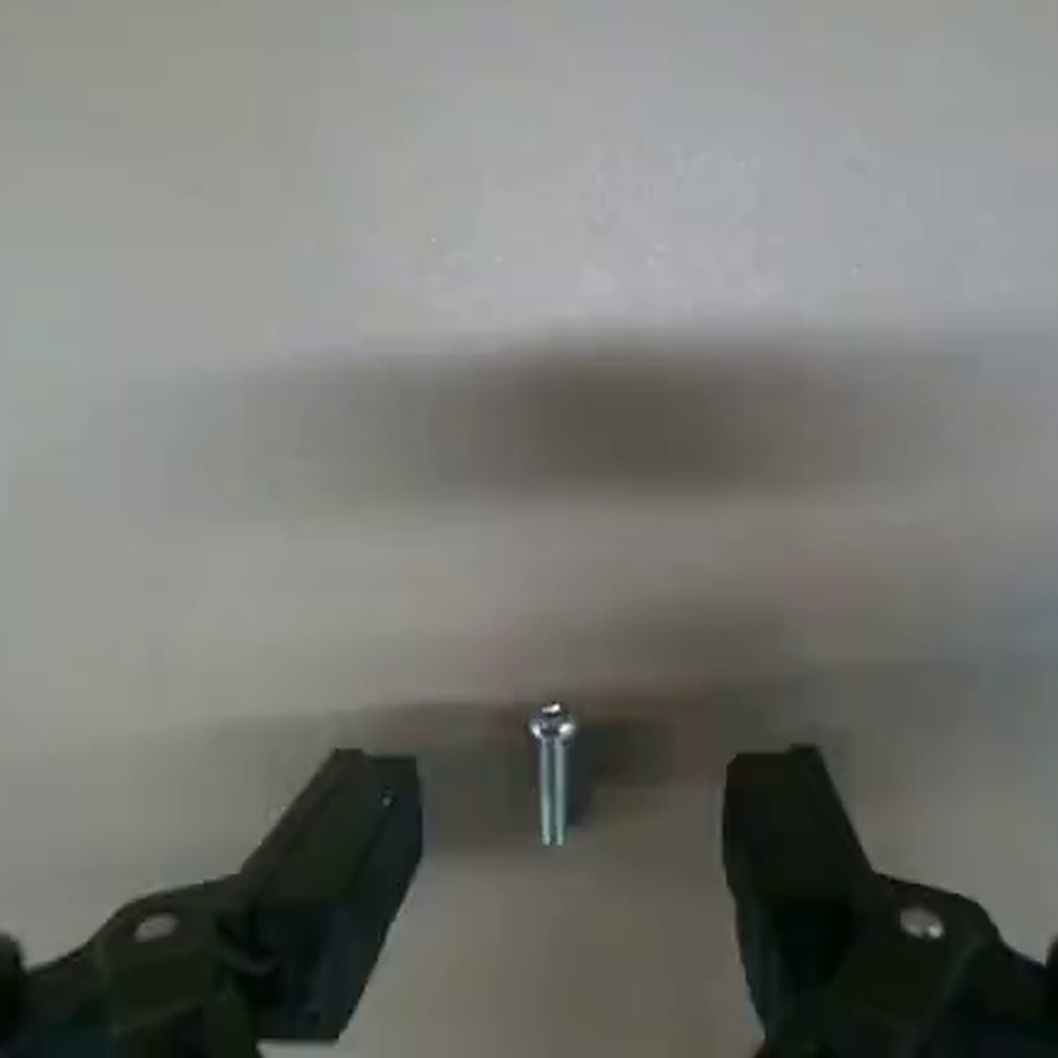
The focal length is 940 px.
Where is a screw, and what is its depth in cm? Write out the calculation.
Pixel: (550, 725)
Endpoints: (550, 703), (565, 835)
Apparent size = sqrt((565 - 550)^2 + (835 - 703)^2) = 133 px
Real size ≈ 2.6 cm
Depth = focal length * real size / apparent size = 940 * 2.6 / 133 = 18.4 cm
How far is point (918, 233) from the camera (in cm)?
16.5
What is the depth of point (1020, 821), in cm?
17.9
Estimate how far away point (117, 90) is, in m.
0.165
